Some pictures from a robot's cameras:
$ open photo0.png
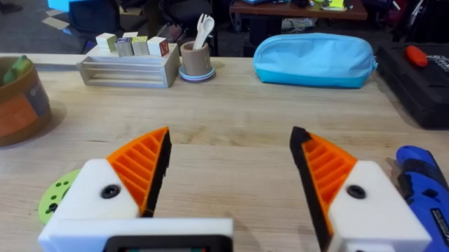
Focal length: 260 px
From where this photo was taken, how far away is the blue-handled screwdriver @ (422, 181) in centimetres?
Approx. 30.1 cm

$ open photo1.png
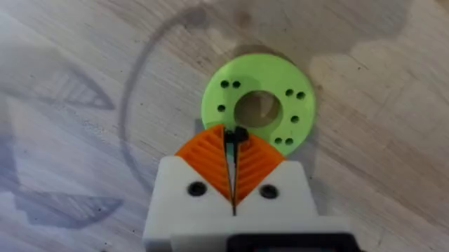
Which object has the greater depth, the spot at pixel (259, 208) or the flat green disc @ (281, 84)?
The flat green disc @ (281, 84)

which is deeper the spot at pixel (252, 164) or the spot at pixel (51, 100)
The spot at pixel (51, 100)

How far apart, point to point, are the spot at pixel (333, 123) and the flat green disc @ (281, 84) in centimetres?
Approx. 6.7 cm

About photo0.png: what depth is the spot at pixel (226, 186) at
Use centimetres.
Approx. 34.2 cm

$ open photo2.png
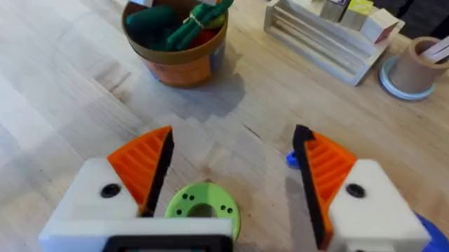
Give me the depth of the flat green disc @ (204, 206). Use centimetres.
Approx. 31.2 cm

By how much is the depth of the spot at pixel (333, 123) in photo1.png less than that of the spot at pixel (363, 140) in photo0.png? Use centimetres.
18.9 cm

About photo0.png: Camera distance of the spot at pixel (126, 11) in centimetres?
Approx. 236.6 cm

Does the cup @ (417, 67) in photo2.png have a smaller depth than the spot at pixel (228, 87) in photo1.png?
No

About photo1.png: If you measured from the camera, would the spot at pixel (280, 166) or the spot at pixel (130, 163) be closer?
The spot at pixel (280, 166)

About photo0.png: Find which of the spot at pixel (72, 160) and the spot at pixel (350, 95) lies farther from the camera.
The spot at pixel (350, 95)

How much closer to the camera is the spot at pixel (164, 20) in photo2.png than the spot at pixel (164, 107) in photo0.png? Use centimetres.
11.4 cm

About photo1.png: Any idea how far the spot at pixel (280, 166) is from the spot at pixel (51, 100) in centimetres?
Approx. 19.9 cm

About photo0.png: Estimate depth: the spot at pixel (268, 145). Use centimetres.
Approx. 39.9 cm

